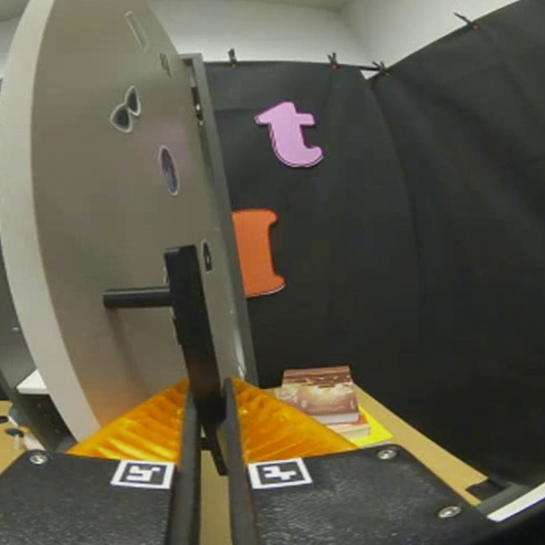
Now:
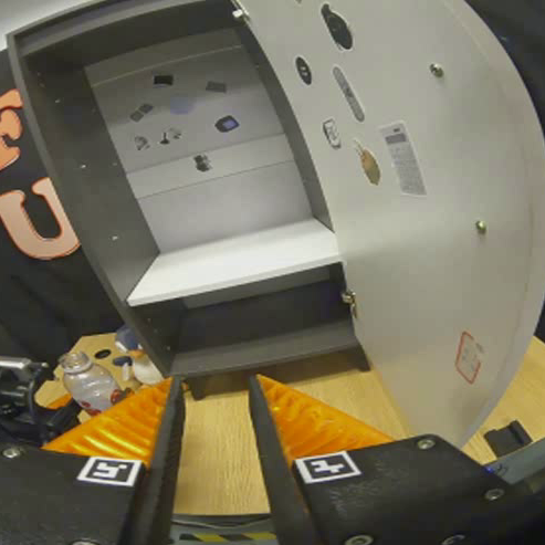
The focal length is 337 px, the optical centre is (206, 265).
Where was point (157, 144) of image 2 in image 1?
hidden
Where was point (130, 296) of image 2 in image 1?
[20, 384]
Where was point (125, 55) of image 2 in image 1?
hidden
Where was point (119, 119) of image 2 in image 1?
hidden
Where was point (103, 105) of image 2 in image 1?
hidden
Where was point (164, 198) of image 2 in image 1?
hidden
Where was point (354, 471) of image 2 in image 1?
on the gripper
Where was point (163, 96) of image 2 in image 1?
hidden
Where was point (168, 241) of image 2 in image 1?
hidden
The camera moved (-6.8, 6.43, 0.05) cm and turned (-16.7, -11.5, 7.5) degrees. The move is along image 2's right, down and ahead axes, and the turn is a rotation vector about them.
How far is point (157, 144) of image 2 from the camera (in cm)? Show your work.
Match in image 1: hidden, so can't triangulate
Depth: about 76.1 cm
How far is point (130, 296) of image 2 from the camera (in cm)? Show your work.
Match in image 1: (20, 384)
Lens distortion: too large to triangulate
Depth: about 60.6 cm
